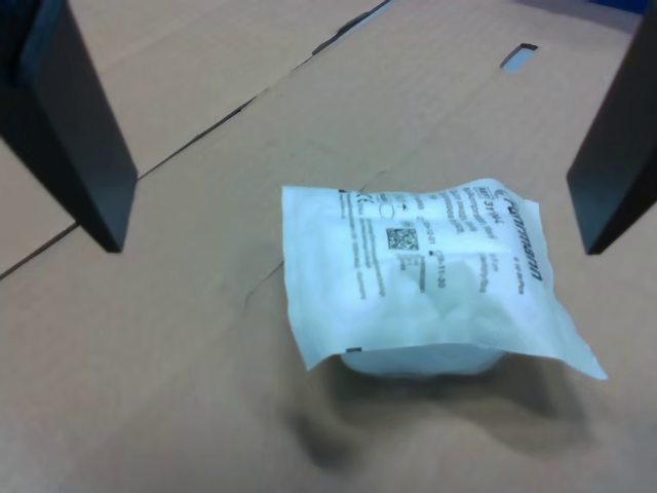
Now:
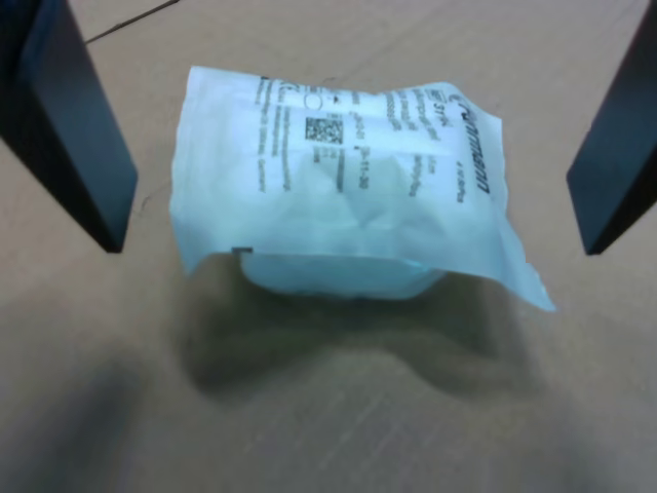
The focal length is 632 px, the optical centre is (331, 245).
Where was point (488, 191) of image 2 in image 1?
[540, 278]
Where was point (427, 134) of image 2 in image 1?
[485, 232]
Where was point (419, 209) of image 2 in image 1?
[489, 302]
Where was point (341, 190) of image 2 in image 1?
[423, 290]
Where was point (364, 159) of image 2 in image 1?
[441, 264]
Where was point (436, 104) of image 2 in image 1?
[486, 201]
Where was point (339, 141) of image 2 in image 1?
[415, 247]
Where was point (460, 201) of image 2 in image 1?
[521, 293]
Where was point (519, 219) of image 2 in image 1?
[563, 291]
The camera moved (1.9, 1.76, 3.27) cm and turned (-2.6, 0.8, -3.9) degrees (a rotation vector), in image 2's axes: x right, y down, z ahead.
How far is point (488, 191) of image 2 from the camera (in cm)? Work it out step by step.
In image 1: (540, 278)
Lens distortion: small
Corrected for the turn = (540, 278) rotated by (2.6, -0.8, 3.9) degrees = (528, 263)
Shift in y = 263 - 191 = 72 px
Pixels from centre = 263 - 245 = 18 px
Depth = (focal length · move down - pixels from centre · move ahead) / shift = (632 · 1.76 - 18 · 3.27) / 72 = (1112.32 - 58.86) / 72 = 1053.46 / 72 = 14.6 cm
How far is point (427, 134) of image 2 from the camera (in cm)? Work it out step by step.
In image 1: (485, 232)
Lens distortion: small
Corrected for the turn = (485, 232) rotated by (2.6, -0.8, 3.9) degrees = (477, 214)
Shift in y = 214 - 134 = 80 px
Pixels from centre = 214 - 245 = -31 px
Depth = (focal length · move down - pixels from centre · move ahead) / shift = (632 · 1.76 - (-31) · 3.27) / 80 = (1112.32 - (-101.37)) / 80 = 1213.69 / 80 = 15.2 cm
